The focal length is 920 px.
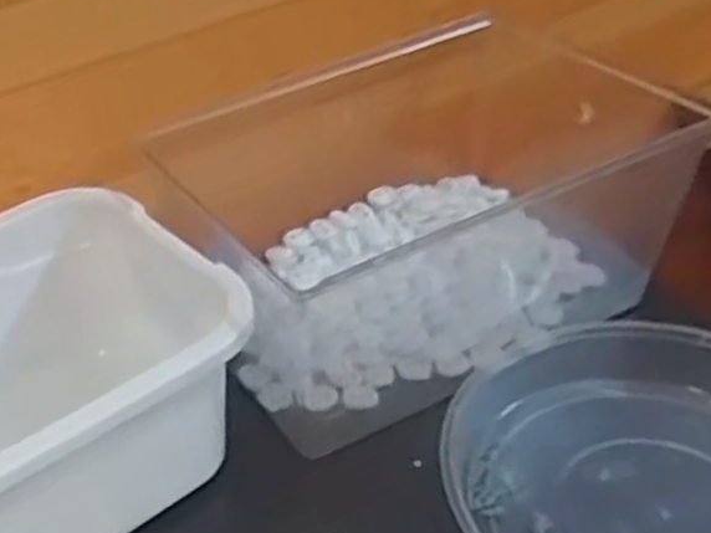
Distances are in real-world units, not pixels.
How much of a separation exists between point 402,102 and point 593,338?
0.228 m

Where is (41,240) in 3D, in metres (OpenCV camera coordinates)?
(-0.197, -0.017, 0.555)

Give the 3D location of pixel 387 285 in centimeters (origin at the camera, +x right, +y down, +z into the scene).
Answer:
(2.0, 1.4, 65.0)

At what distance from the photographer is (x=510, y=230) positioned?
69.1cm

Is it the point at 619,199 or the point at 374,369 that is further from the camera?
the point at 619,199

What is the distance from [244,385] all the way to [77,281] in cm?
12.8

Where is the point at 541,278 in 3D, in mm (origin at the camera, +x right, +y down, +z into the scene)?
(125, 10, 666)

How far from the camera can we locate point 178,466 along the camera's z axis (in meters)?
0.516

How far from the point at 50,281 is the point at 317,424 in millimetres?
193

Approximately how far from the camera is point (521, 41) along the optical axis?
787mm

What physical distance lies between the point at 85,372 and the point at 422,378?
0.728 ft

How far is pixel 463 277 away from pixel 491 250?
1.31 inches

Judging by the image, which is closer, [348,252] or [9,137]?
[9,137]

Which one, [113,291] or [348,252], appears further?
[348,252]

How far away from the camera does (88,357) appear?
1.937 feet

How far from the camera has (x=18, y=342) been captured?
56.6 centimetres

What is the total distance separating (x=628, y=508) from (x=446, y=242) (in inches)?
8.91

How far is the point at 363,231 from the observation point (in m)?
0.680

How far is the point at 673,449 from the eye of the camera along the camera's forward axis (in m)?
0.564

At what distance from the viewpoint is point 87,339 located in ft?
1.927

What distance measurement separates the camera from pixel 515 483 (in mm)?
533
